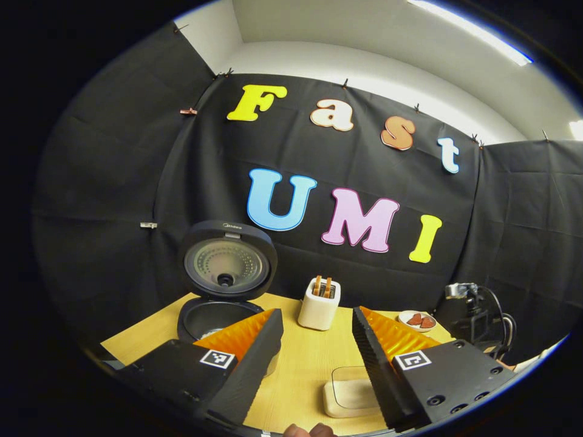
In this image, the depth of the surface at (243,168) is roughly 954 millimeters.
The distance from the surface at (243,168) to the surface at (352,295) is 929 millimeters.
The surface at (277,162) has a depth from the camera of 944 millimeters.
